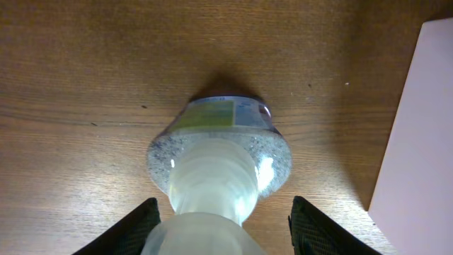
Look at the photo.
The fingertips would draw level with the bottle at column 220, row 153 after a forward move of 3.3 centimetres.
